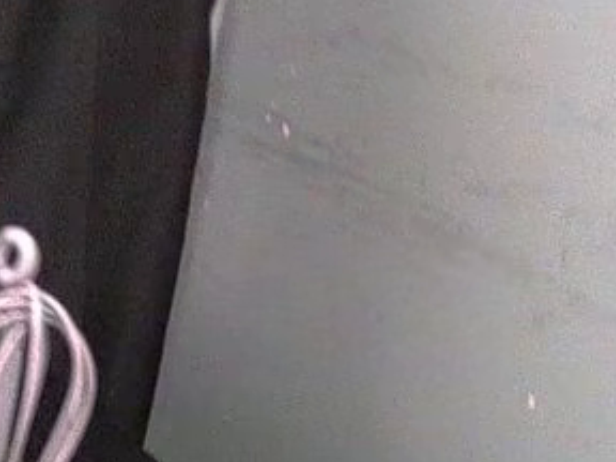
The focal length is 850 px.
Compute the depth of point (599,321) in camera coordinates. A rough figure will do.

706 millimeters

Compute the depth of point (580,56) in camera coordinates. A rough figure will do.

689 millimeters

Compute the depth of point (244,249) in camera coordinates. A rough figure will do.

938 millimeters

